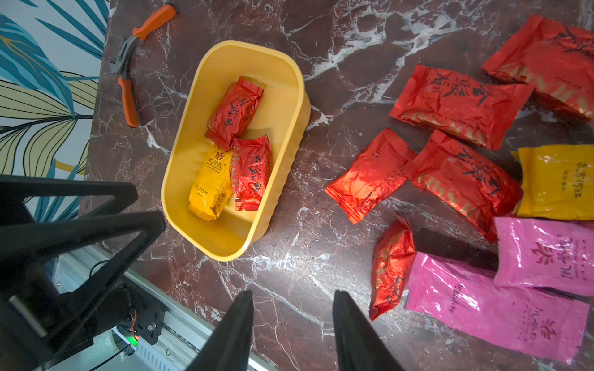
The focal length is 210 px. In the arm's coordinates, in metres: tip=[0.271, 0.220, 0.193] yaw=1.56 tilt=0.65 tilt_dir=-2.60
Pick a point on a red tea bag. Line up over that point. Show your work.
Red tea bag: pixel (376, 174)
Spot straight below the gripper: (346, 237)
Offset right in the image: about 0.037 m
Offset up in the image: about 0.070 m
Image right, in the arm's axes = (cos(yaw), sin(yaw)) = (cos(1.56), sin(1.56)) = (0.011, 1.000)
Image up, in the arm's axes = (-sin(yaw), cos(yaw)) = (-1.000, 0.011)
Move = offset right * image right + offset up * image up = 0.037 * (0.011, 1.000) + 0.070 * (-1.000, 0.011) = (-0.070, 0.038) m
New position = tip + move = (0.271, 0.220) + (-0.070, 0.038) = (0.201, 0.258) m
Length of the move = sqrt((-0.070)^2 + 0.038^2) = 0.080 m
Lined up to begin with (within 0.02 m)? 0.080 >= 0.02, so no
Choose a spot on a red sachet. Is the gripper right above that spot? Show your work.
Red sachet: pixel (450, 170)
Spot straight below the gripper: (346, 237)
Offset right in the image: about 0.103 m
Offset up in the image: about 0.070 m
Image right, in the arm's axes = (cos(yaw), sin(yaw)) = (cos(1.56), sin(1.56)) = (0.011, 1.000)
Image up, in the arm's axes = (-sin(yaw), cos(yaw)) = (-1.000, 0.011)
Move = offset right * image right + offset up * image up = 0.103 * (0.011, 1.000) + 0.070 * (-1.000, 0.011) = (-0.069, 0.104) m
New position = tip + move = (0.271, 0.220) + (-0.069, 0.104) = (0.202, 0.324) m
Length of the move = sqrt((-0.069)^2 + 0.104^2) = 0.125 m
Lined up (within 0.02 m)? 0.125 >= 0.02, so no
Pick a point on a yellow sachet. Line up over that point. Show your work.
Yellow sachet: pixel (211, 191)
Spot straight below the gripper: (346, 237)
Offset right in the image: about -0.179 m
Offset up in the image: about 0.054 m
Image right, in the arm's axes = (cos(yaw), sin(yaw)) = (cos(1.56), sin(1.56)) = (0.011, 1.000)
Image up, in the arm's axes = (-sin(yaw), cos(yaw)) = (-1.000, 0.011)
Move = offset right * image right + offset up * image up = -0.179 * (0.011, 1.000) + 0.054 * (-1.000, 0.011) = (-0.056, -0.178) m
New position = tip + move = (0.271, 0.220) + (-0.056, -0.178) = (0.215, 0.042) m
Length of the move = sqrt((-0.056)^2 + (-0.178)^2) = 0.187 m
Lined up to begin with (within 0.02 m)? 0.187 >= 0.02, so no
